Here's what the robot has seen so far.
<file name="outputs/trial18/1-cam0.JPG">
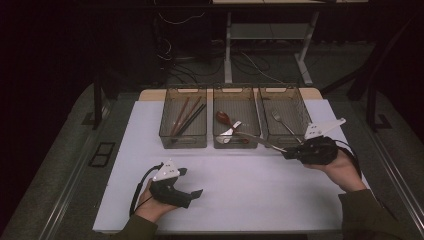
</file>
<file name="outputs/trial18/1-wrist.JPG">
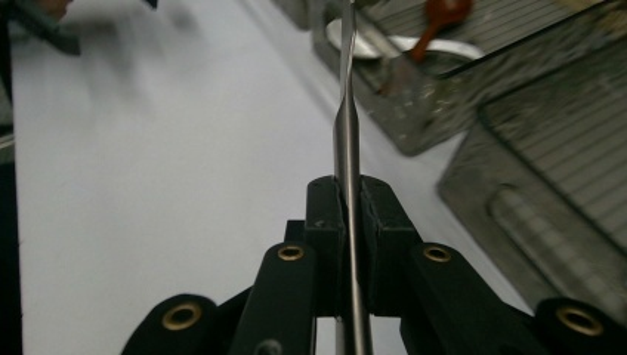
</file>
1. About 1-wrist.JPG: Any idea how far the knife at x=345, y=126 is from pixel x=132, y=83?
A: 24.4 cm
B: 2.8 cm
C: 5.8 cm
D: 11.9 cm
A
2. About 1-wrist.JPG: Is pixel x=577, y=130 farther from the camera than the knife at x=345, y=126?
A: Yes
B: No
A
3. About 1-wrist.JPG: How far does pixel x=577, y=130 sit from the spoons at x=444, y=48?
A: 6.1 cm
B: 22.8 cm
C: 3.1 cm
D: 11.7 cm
D
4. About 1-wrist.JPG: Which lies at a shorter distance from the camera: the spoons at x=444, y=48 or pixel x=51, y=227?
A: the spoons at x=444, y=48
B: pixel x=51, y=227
B
